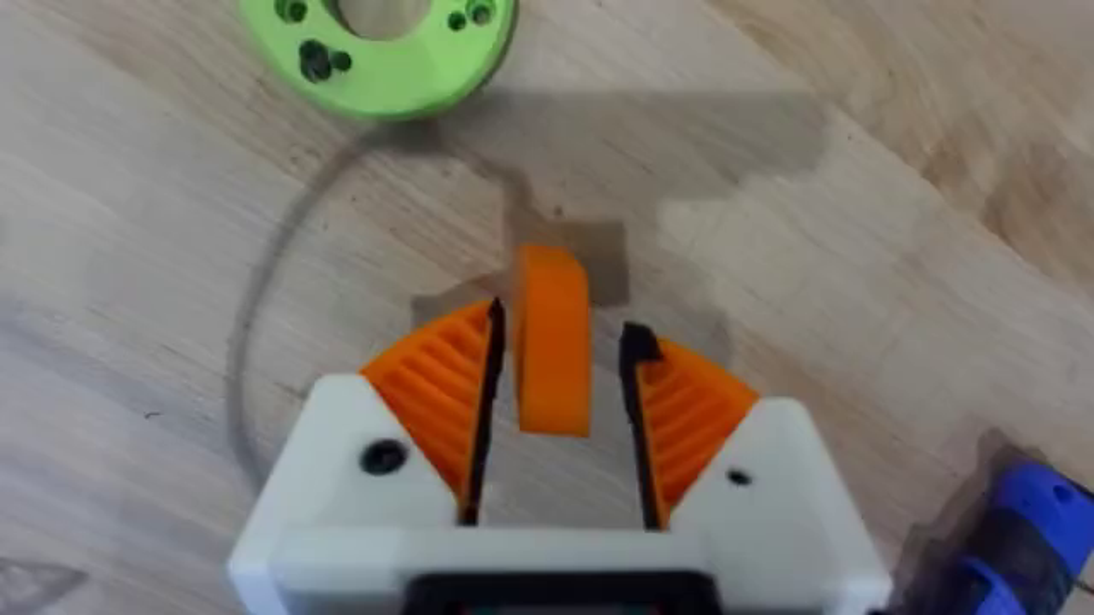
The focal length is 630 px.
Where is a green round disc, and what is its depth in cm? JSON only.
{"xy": [378, 79], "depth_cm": 20.6}
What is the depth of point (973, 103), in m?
0.25
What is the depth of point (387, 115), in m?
0.21
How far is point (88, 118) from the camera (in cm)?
21.8
